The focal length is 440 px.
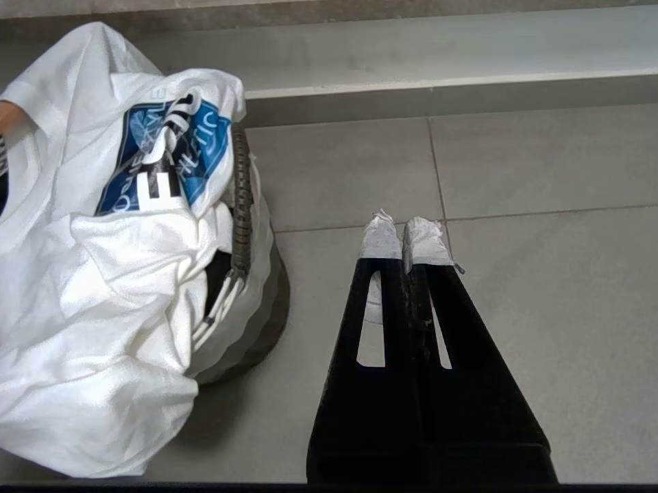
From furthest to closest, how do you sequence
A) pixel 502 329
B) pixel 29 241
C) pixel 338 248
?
pixel 338 248 > pixel 502 329 > pixel 29 241

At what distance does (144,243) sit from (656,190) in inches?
32.73

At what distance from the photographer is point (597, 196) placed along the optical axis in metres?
0.76

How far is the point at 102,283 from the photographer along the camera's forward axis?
1.207 feet

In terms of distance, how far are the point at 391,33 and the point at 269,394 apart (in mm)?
599

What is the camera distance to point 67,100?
1.588 feet

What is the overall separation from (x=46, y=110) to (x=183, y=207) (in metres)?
0.21

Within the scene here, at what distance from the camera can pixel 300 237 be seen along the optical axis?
78.5 centimetres

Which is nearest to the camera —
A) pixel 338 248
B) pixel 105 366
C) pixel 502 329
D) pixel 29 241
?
pixel 105 366

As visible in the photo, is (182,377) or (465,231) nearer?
(182,377)

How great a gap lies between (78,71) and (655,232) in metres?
0.87

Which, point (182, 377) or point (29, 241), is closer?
point (182, 377)

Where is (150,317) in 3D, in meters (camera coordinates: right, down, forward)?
(-0.135, 0.054, 0.354)

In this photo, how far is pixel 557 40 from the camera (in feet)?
2.37

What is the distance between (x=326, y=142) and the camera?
2.827 feet

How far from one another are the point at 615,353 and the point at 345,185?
0.52 meters

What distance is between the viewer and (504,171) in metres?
0.80

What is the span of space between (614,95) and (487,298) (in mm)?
484

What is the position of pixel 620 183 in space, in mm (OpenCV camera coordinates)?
(527, -114, 764)

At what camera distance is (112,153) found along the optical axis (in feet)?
1.45

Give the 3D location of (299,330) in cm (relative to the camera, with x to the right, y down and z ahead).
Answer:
(-4.5, 13.1, 71.6)

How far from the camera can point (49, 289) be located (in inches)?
15.05
